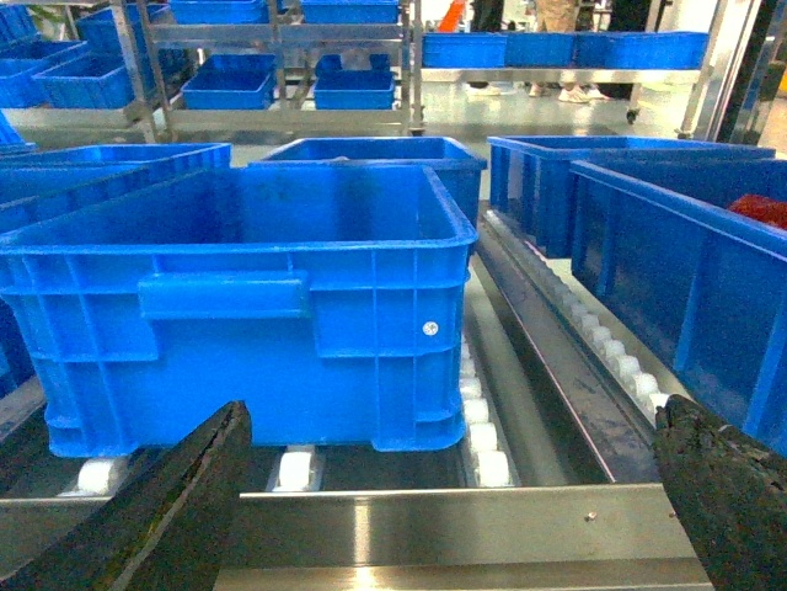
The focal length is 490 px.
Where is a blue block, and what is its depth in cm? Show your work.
Pixel: (261, 286)
Endpoints: (15, 313), (461, 304)
Span in the image = √((461 − 15)² + (313 − 304)²) = 446 px
True span ≈ 29.5 cm
Depth = focal length × true span ÷ span in the image = 490 × 29.5 ÷ 446 = 32.4 cm
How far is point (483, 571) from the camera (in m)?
0.326
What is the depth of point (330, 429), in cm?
36.7
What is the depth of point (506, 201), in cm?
103.8
